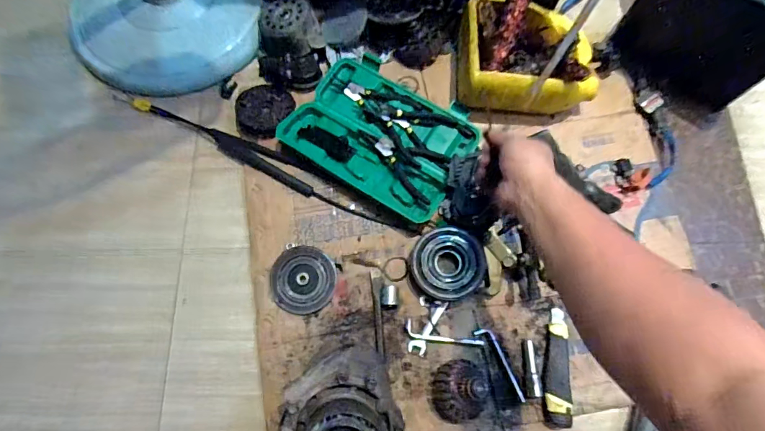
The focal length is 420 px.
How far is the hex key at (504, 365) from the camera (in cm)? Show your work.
Edge pixels: (475, 330), (525, 401)
Real size ≈ 13.0 cm
Size in pixels = √((525 - 475)² + (401 - 330)²) = 87 px
Distance from the camera = focal length × real size / size in pixels = 420 × 13.0 / 87 = 62.8 cm
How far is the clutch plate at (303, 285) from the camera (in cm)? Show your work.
Edge pixels: (303, 245), (303, 316)
Real size ≈ 11.3 cm
Size in pixels = 316 - 245 = 71 px
Distance from the camera = focal length × real size / size in pixels = 420 × 11.3 / 71 = 66.8 cm
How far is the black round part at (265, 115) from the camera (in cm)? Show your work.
Edge pixels: (234, 106), (295, 106)
Real size ≈ 11.0 cm
Size in pixels = 295 - 234 = 61 px
Distance from the camera = focal length × real size / size in pixels = 420 × 11.0 / 61 = 75.7 cm
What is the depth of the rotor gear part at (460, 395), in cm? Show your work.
Edge pixels: (460, 358), (460, 423)
Real size ≈ 9.3 cm
Size in pixels = 423 - 358 = 65 px
Distance from the camera = focal length × real size / size in pixels = 420 × 9.3 / 65 = 60.1 cm
